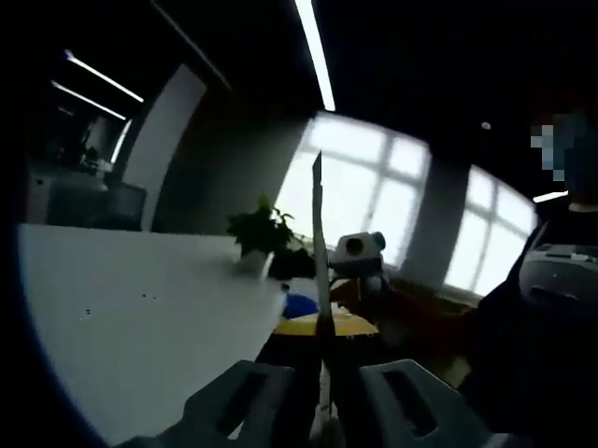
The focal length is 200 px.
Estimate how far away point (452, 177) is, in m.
2.173
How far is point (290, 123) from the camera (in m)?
2.480
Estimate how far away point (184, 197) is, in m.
2.452
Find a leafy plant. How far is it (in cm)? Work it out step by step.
Pixel: (263, 231)
Edge pixels: (251, 213), (276, 250)
Span in the image = √((276 - 251)² + (250 - 213)²) = 45 px
Real span ≈ 22.7 cm
Depth = focal length × real span / span in the image = 200 × 22.7 / 45 = 100.9 cm
